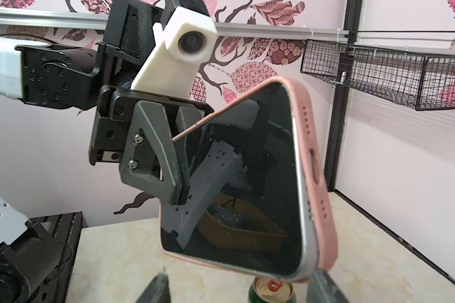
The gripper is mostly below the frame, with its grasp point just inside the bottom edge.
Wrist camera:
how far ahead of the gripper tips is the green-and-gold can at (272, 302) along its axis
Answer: 0.173 metres
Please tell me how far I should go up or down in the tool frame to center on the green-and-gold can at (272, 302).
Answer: down: 0.276 metres
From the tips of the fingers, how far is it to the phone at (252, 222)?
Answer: 0.033 metres
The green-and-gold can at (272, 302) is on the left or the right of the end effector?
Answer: right
